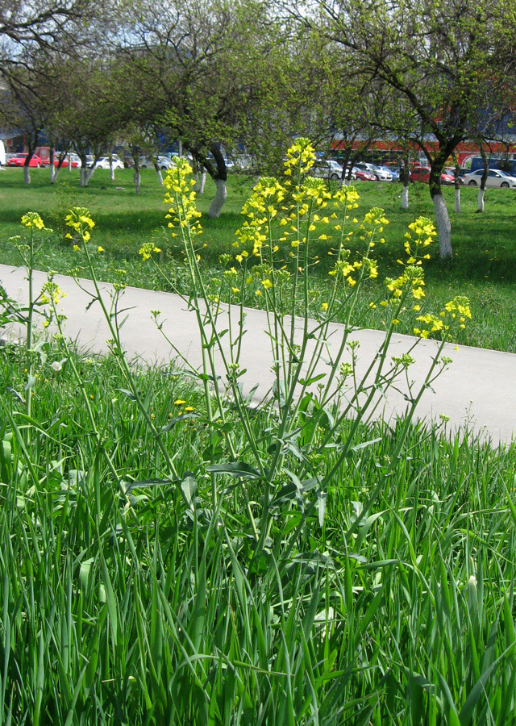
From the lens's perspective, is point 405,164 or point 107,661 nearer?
point 107,661

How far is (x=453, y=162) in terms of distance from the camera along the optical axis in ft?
51.4

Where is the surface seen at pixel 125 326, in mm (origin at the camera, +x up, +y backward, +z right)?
(368, -7109, -1331)

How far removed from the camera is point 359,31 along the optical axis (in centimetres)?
1326

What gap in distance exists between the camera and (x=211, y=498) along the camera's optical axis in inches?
88.5

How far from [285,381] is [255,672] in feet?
3.24

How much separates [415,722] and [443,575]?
31cm

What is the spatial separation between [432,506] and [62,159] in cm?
4561

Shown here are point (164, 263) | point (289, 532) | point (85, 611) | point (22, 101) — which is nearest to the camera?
point (85, 611)

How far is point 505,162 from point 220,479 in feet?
69.3

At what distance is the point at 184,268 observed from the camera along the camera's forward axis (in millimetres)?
2562

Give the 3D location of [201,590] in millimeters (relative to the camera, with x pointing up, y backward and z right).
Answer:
(-468, -1462, -116)

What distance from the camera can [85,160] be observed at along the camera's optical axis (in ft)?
135

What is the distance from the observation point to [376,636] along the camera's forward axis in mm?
1644

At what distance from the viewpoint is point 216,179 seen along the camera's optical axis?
2328 centimetres

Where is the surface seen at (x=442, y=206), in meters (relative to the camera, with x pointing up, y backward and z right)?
(3.25, -14.77, 3.84)

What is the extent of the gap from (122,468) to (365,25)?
12779 millimetres

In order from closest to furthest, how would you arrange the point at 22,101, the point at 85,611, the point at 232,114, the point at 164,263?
the point at 85,611 < the point at 164,263 < the point at 232,114 < the point at 22,101

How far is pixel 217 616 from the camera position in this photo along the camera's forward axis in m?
1.85

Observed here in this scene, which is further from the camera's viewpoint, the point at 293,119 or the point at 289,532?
the point at 293,119

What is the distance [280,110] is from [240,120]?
6004mm

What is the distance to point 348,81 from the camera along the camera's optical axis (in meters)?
13.7

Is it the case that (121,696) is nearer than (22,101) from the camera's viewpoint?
Yes
